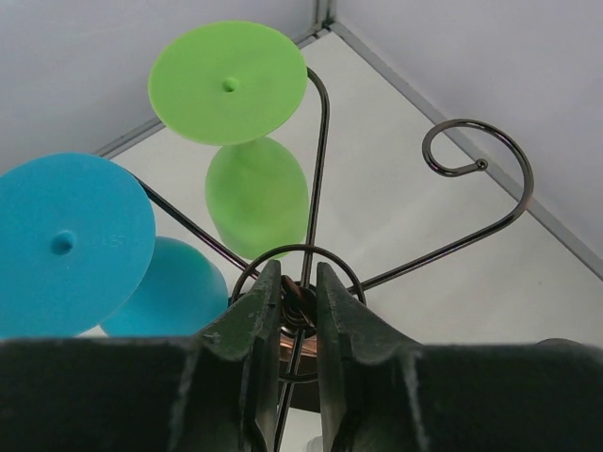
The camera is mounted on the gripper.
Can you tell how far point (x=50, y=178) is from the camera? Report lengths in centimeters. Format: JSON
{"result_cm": 14.7}

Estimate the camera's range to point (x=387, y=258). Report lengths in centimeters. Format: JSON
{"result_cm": 49.4}

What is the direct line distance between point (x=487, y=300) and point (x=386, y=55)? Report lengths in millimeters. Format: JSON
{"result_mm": 425}

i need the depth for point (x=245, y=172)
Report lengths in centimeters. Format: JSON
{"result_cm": 23.7}

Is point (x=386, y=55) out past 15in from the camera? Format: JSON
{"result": true}

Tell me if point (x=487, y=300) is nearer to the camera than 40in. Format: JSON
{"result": true}

